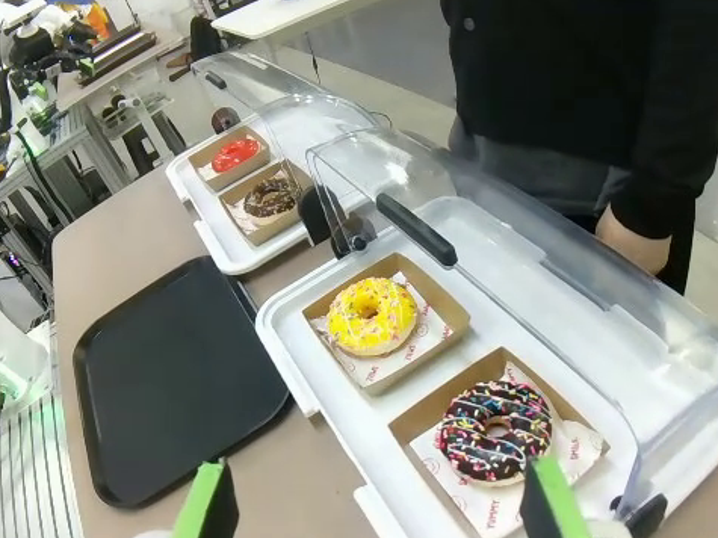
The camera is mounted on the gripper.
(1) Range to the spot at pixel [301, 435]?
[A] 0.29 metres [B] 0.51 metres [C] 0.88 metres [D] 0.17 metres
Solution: [B] 0.51 metres
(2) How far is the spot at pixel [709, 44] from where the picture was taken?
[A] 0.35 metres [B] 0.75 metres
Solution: [A] 0.35 metres
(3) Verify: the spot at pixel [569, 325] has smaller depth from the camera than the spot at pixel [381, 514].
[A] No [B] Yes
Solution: [B] Yes
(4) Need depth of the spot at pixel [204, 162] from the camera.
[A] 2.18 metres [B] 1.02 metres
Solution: [B] 1.02 metres
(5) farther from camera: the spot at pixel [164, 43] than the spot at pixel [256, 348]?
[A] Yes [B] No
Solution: [A] Yes
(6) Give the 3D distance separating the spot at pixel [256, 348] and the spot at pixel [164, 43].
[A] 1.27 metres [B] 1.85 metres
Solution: [B] 1.85 metres
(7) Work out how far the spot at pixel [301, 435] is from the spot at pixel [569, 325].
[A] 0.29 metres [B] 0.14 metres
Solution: [A] 0.29 metres
